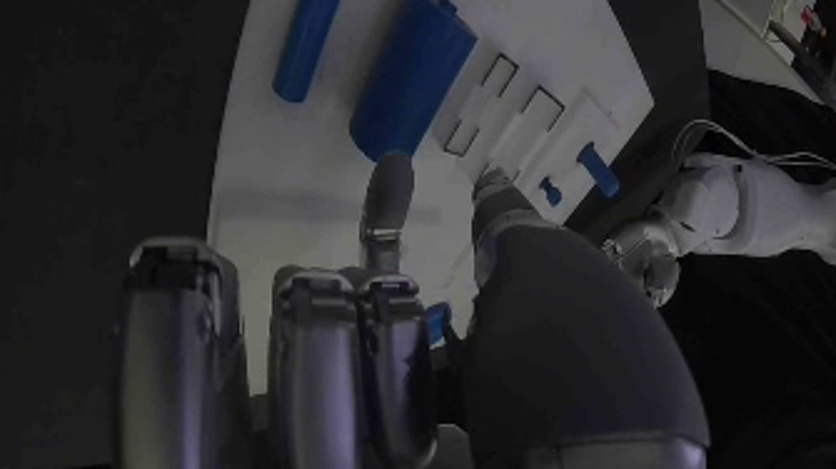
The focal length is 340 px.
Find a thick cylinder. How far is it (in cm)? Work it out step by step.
Location: (410, 63)
Edge pixels: (373, 62), (443, 97)
Span in the image = √((443 - 373)² + (97 - 62)²) = 78 px
True span ≈ 3.1 cm
Depth = focal length × true span / span in the image = 340 × 3.1 / 78 = 13.5 cm
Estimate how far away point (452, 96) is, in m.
0.17
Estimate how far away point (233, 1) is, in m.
0.09
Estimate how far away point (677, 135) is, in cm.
43.9
